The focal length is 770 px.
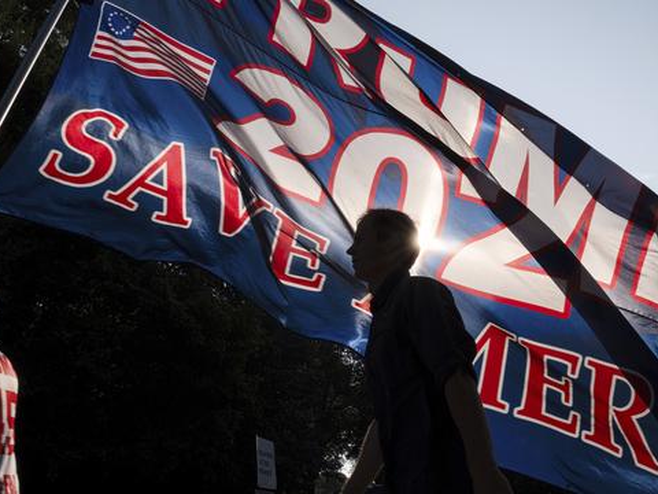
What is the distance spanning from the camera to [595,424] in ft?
14.3

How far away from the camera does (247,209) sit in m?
4.96

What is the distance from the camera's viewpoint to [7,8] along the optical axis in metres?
20.6

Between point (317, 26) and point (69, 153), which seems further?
point (317, 26)

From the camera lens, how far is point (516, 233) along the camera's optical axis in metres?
4.80

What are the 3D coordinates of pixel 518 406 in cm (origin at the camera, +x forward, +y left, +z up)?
(450, -112, -94)

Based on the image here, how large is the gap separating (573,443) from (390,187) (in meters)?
2.00

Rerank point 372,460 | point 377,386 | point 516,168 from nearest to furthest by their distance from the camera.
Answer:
point 377,386, point 372,460, point 516,168

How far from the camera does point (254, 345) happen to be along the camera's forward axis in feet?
85.7

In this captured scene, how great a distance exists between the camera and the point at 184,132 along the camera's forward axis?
500cm

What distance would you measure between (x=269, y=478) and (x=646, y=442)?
233 inches

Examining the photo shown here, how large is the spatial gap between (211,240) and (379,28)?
6.87 feet

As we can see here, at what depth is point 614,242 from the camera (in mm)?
5198

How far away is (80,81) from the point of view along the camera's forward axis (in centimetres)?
486

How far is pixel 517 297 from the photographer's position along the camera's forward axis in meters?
4.78

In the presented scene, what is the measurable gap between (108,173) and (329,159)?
143cm

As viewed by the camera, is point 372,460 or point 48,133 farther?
point 48,133

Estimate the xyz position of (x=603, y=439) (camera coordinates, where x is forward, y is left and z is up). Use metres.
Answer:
(4.33, -1.56, -1.10)

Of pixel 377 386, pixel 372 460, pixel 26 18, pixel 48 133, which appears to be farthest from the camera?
pixel 26 18

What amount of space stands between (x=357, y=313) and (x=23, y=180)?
209cm

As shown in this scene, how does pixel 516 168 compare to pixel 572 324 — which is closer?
pixel 572 324

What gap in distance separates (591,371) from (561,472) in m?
0.61

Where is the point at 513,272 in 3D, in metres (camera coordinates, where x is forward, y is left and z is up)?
(4.84, -1.17, -0.16)
